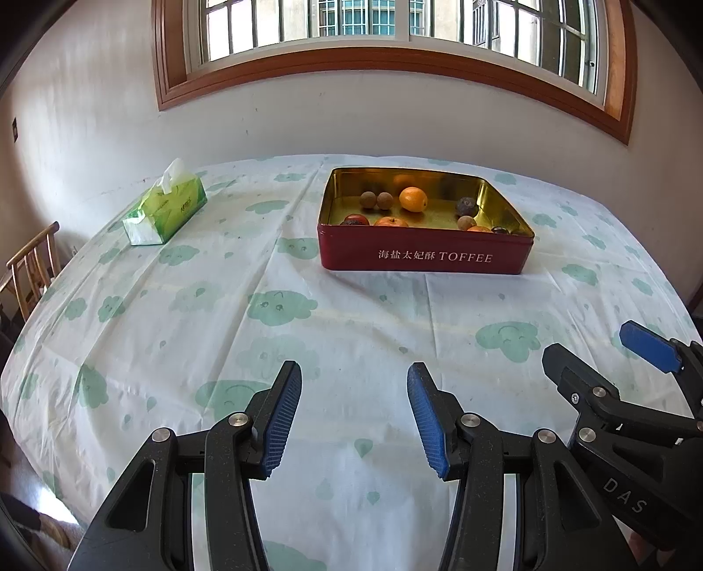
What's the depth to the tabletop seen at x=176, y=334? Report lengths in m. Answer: roughly 0.216 m
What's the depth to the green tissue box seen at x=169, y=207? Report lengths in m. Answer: roughly 0.328 m
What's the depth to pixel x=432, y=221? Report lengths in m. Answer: roughly 0.350 m
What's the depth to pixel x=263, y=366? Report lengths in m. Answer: roughly 0.198 m
